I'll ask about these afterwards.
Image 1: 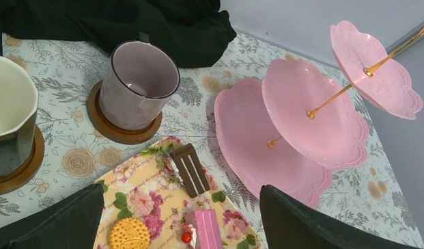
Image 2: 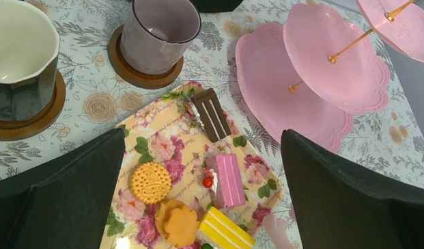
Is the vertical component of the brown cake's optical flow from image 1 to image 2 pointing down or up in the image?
Up.

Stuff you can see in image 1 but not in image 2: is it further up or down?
Up.

